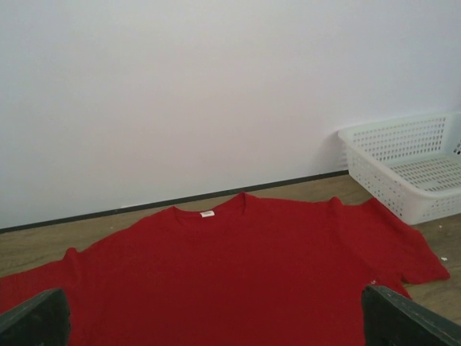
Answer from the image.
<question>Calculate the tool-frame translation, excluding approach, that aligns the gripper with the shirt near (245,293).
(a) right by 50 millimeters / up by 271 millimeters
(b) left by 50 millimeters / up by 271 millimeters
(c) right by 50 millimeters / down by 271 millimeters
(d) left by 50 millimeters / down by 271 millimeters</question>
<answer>(c)</answer>
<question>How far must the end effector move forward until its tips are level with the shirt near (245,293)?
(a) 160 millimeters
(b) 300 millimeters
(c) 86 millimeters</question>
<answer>(b)</answer>
